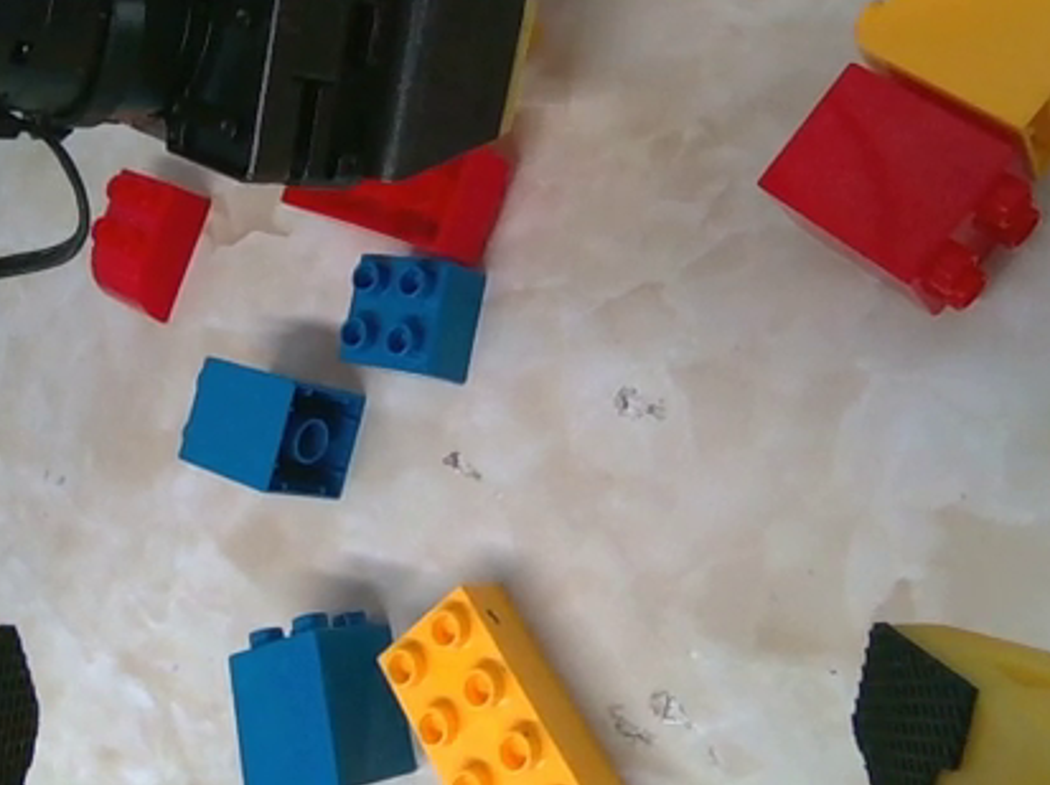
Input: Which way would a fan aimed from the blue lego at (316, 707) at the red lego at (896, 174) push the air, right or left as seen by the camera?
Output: right
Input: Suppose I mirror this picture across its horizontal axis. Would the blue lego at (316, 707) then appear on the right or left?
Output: left
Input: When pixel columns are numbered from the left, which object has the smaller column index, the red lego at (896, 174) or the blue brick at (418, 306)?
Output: the blue brick
